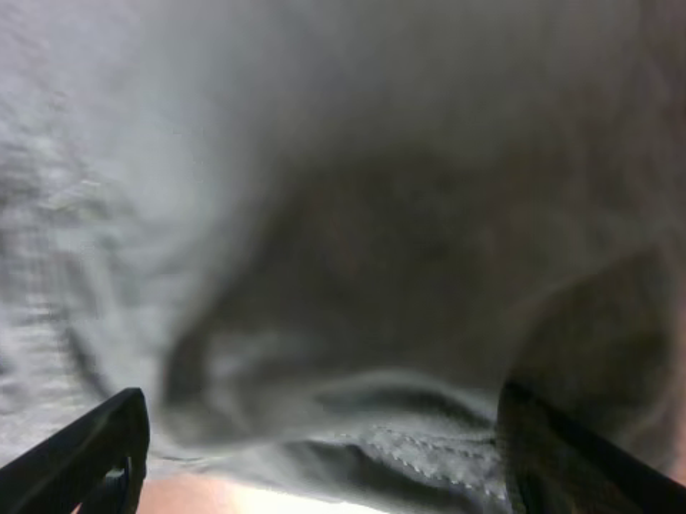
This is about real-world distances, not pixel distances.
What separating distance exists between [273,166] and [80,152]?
0.177 feet

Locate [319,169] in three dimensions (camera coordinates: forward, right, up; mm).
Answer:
(121, -6, 23)

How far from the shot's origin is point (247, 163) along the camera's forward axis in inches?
4.82

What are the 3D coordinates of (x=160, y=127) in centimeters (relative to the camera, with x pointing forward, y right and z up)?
(12.1, -4.9, 3.5)

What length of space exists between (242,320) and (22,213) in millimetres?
70

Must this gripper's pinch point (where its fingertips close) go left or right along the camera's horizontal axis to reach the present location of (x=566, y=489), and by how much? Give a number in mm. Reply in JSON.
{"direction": "right", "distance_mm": 40}

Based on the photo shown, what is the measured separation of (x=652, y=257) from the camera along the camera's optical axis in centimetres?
11.2

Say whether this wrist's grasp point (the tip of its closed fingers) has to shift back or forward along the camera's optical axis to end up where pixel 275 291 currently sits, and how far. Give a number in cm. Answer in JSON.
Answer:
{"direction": "forward", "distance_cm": 3.4}

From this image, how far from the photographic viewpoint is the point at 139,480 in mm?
89

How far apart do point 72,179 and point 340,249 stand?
77 millimetres

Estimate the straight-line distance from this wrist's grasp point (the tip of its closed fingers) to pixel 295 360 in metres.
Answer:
0.03

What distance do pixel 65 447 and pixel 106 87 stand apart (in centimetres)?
9.5

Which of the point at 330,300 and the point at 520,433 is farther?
the point at 330,300

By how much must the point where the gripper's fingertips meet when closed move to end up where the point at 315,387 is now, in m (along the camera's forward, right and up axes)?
(0.033, -0.003, -0.002)

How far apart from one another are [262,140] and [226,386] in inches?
2.61

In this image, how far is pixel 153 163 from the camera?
12.2 cm

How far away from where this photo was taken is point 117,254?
0.12 metres

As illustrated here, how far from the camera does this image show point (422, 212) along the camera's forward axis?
0.389 feet

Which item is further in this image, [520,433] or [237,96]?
[237,96]

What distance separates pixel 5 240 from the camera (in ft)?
0.42

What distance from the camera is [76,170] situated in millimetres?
124

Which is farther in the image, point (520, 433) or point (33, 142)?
point (33, 142)

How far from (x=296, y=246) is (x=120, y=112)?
0.196 ft

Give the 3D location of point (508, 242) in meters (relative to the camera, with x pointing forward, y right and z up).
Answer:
(0.116, 0.040, 0.004)

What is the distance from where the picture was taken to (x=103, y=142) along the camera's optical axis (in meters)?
0.12
